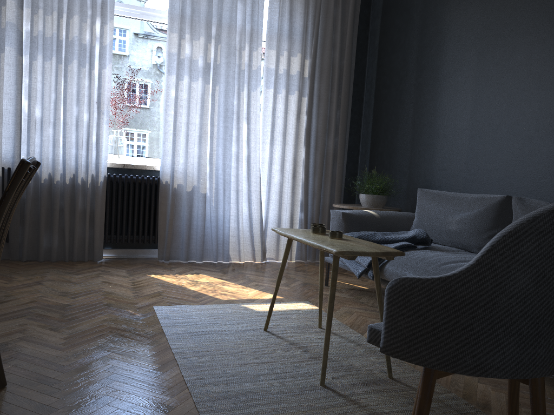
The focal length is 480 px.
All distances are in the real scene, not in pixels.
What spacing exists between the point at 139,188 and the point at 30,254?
1.03 metres

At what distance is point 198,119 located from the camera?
13.9 ft

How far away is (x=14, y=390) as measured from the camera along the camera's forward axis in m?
1.68

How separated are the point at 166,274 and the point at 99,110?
146 cm

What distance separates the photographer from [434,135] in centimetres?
396

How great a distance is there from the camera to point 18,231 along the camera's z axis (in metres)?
3.81

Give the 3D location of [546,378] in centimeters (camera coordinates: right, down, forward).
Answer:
(119, 72, 212)

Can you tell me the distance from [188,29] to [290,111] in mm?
1151

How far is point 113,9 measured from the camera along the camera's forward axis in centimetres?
393

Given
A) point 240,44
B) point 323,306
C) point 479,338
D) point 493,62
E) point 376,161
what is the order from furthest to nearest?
1. point 376,161
2. point 240,44
3. point 493,62
4. point 323,306
5. point 479,338

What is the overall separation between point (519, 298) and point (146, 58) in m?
4.07

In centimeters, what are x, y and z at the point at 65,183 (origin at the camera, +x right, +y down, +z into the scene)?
(-170, -26, 387)

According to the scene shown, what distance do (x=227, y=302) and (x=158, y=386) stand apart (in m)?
1.25

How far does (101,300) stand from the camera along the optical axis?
2874 millimetres

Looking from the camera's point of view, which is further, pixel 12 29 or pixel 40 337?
pixel 12 29

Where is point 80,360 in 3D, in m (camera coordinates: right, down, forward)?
(-0.81, 0.60, 1.98)

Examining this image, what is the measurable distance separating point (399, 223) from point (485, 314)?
2562 mm

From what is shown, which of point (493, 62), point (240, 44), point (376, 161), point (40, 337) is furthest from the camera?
point (376, 161)

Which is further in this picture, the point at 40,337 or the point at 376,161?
the point at 376,161

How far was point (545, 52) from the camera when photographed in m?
3.01

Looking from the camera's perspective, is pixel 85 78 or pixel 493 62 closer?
pixel 493 62

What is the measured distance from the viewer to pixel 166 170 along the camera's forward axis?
4.18 m

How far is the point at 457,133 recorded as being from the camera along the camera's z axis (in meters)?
3.71
